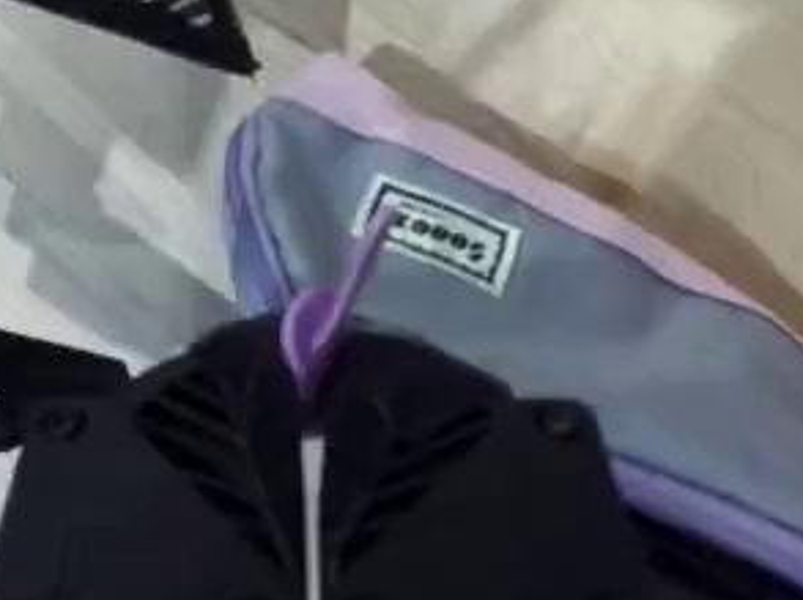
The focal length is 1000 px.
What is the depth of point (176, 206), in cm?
36.2
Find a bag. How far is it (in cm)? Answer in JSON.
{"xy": [749, 436], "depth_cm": 23.3}
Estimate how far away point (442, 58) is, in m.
0.32
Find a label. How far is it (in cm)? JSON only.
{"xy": [445, 234], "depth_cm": 24.7}
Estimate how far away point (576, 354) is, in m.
0.24
